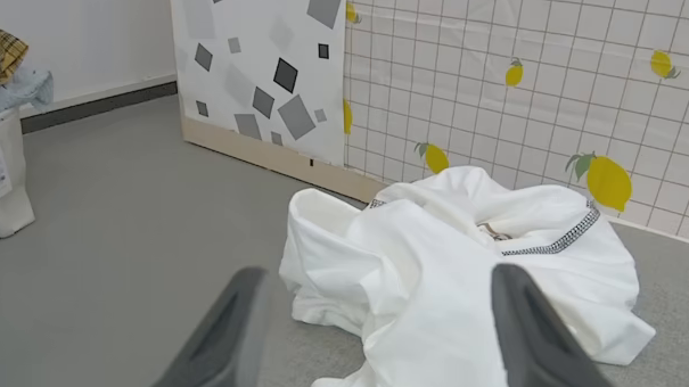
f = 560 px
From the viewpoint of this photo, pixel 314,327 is 39 cm away.
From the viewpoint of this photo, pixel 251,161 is 151 cm away.
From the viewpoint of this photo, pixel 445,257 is 31 cm away.
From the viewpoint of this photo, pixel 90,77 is 180 cm away.
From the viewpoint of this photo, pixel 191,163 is 157 cm away.
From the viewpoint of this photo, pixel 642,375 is 32 cm away.
